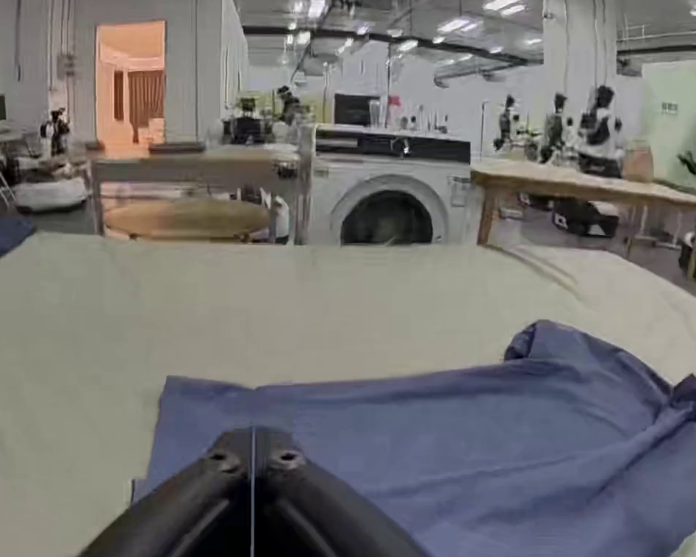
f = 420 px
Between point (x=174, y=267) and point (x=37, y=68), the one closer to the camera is point (x=174, y=267).
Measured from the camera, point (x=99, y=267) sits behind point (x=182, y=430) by 36 cm.
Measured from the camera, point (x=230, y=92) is 639 cm away.
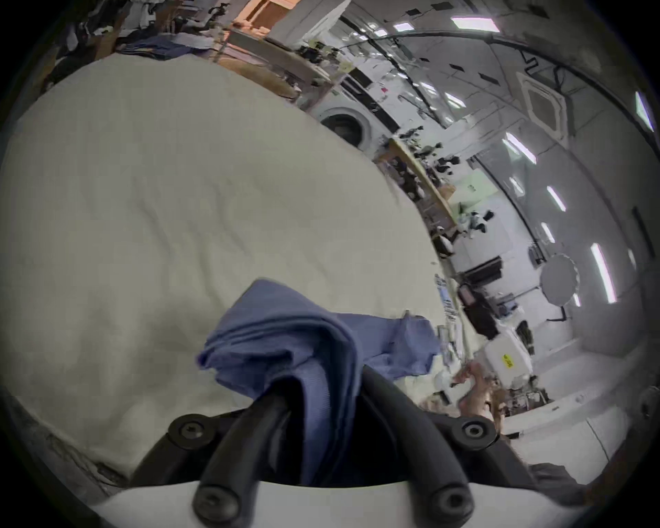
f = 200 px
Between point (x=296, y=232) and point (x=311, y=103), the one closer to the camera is point (x=296, y=232).
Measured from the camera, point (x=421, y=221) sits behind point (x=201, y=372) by 106 cm.
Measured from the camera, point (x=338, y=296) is 37 cm away.
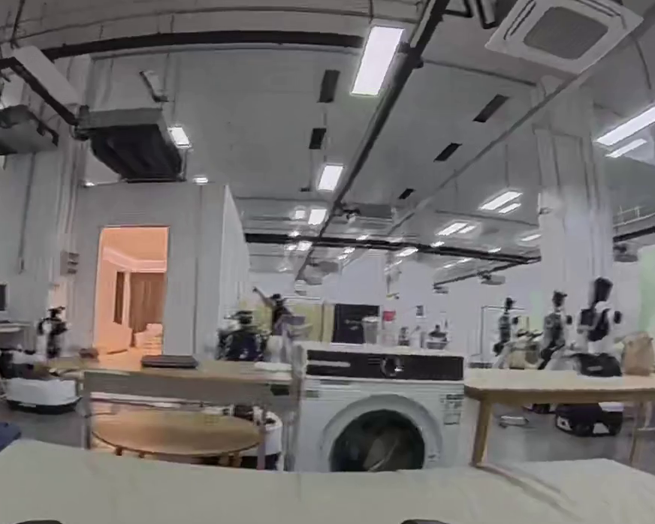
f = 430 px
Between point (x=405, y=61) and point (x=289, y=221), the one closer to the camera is point (x=405, y=61).
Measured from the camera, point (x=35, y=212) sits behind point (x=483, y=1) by 172 cm.
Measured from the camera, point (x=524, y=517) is 68 cm away.
